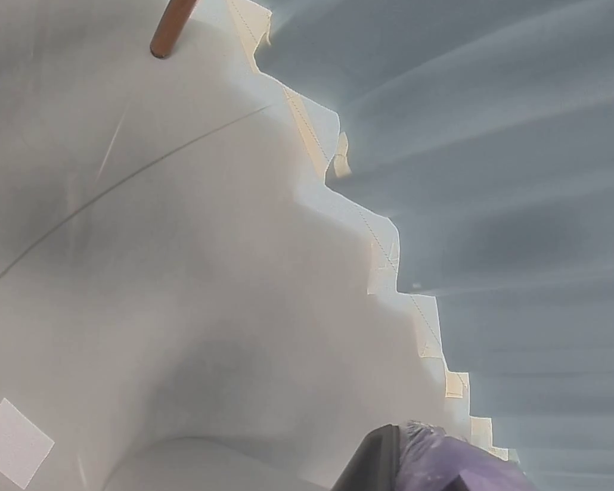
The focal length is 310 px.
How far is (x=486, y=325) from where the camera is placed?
485 mm

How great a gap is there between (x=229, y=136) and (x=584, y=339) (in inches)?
23.99

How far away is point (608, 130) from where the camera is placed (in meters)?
0.205

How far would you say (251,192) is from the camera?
401 mm

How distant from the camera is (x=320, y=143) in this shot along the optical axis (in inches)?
19.56

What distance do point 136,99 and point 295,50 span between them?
7.51 inches

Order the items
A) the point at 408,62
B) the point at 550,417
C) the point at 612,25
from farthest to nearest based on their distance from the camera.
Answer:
the point at 550,417 > the point at 408,62 > the point at 612,25

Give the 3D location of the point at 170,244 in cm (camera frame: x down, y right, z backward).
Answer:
(-0.2, -14.3, -32.3)

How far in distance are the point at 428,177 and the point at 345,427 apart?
382 mm

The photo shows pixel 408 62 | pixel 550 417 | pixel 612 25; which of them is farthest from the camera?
pixel 550 417

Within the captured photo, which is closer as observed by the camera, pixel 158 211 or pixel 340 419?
pixel 158 211

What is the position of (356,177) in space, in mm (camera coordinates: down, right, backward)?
(-89, 62, -397)

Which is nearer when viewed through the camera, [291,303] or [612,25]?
[612,25]

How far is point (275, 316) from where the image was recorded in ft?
1.270

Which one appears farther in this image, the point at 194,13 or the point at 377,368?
the point at 377,368

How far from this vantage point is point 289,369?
0.383 meters

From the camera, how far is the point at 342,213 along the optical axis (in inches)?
19.85

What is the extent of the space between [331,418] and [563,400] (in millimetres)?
468

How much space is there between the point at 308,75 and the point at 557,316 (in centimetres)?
53.0

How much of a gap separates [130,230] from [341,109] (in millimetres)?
334

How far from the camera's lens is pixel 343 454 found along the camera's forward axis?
405mm

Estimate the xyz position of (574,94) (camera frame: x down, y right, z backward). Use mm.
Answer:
(-147, 230, -196)

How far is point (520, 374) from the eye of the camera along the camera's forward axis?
490 millimetres
